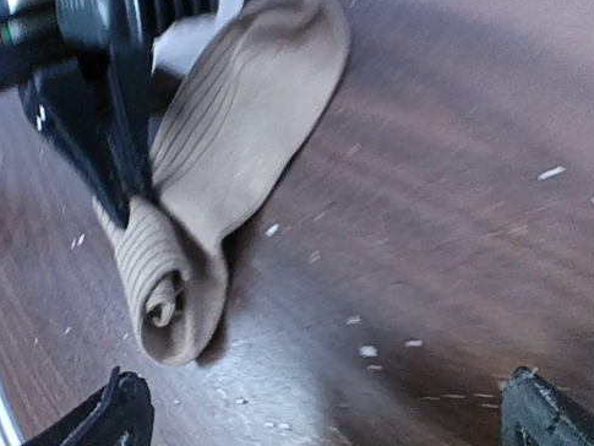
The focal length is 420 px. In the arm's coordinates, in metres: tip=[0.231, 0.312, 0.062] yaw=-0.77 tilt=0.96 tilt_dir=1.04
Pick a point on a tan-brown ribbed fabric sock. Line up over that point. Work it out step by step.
Tan-brown ribbed fabric sock: at (256, 92)
Going straight down, the gripper lands at: (366, 396)
Error right in the image ≈ -0.041 m
Error up in the image ≈ 0.133 m
Image right, in the arm's axes = (cos(yaw), sin(yaw)) = (cos(-0.77), sin(-0.77)) = (0.718, -0.696)
Image up, in the arm's axes = (-sin(yaw), cos(yaw)) = (0.696, 0.718)
Move = error right × image right + error up × image up = -0.041 × (0.718, -0.696) + 0.133 × (0.696, 0.718) = (0.063, 0.124) m
Target = tip + move = (0.231, 0.312) + (0.063, 0.124) = (0.294, 0.436) m
Length of the move = √(0.063² + 0.124²) = 0.139 m
Lined up before moving (within 0.02 m)? 0.139 ≥ 0.02, so no
